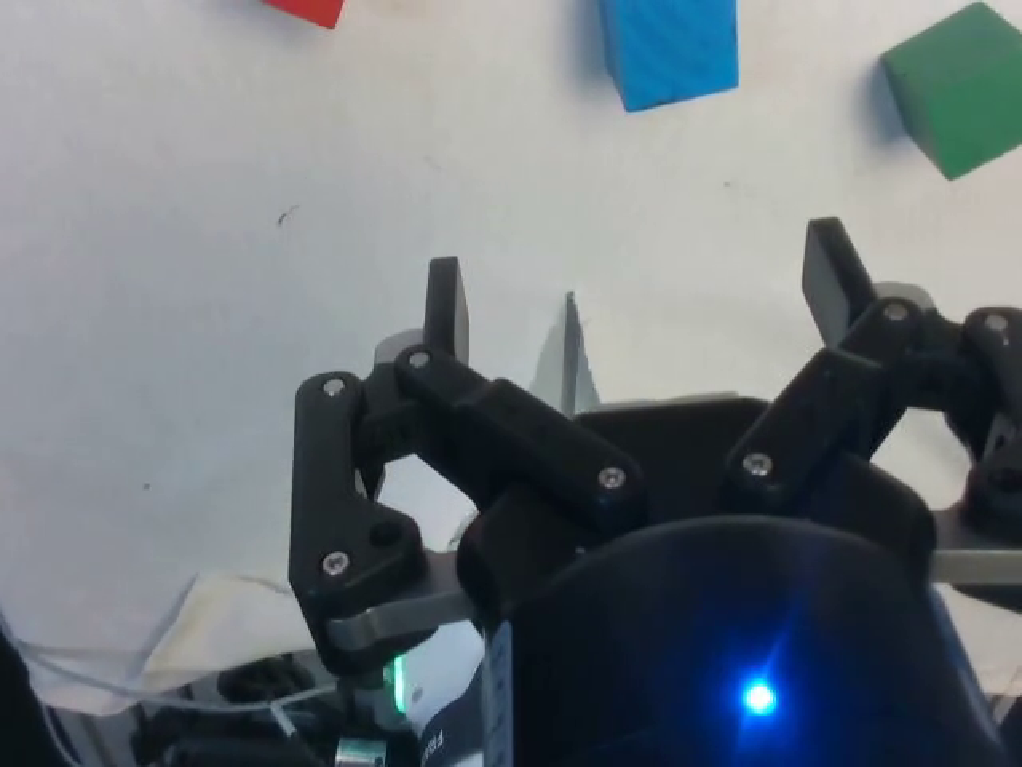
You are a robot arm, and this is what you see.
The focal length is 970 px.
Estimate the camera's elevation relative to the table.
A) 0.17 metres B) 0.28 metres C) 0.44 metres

C

